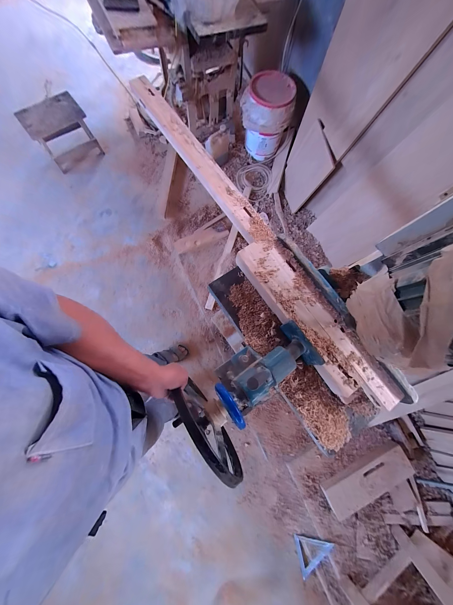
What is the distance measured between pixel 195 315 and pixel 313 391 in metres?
0.998

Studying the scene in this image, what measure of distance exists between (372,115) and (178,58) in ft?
3.822

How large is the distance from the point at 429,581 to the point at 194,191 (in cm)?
268.7

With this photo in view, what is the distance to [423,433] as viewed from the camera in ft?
3.872

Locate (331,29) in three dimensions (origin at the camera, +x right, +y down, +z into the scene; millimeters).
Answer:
(564, -1463, 1060)

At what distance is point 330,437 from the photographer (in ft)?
1.582

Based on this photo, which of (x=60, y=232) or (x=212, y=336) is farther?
(x=60, y=232)

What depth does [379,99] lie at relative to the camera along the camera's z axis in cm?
91.0

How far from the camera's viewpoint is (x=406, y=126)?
2.776 ft

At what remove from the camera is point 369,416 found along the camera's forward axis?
0.503m

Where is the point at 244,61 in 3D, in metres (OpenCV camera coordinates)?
(0.154, -2.013, 1.658)

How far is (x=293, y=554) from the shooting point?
1.129 m

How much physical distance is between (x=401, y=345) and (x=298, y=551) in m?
1.662

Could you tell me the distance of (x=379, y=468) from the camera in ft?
3.595

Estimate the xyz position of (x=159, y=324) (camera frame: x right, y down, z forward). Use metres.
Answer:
(-0.467, 0.151, 1.376)

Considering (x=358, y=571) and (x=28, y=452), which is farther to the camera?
(x=358, y=571)

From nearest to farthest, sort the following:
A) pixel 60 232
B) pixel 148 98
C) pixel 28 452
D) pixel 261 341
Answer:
pixel 28 452, pixel 261 341, pixel 148 98, pixel 60 232

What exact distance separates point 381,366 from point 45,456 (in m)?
0.604

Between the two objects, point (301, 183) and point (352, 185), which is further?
point (301, 183)

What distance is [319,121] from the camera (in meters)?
1.253

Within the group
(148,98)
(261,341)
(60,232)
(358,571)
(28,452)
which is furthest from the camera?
(60,232)

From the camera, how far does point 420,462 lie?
115.9cm

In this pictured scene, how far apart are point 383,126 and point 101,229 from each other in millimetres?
1772
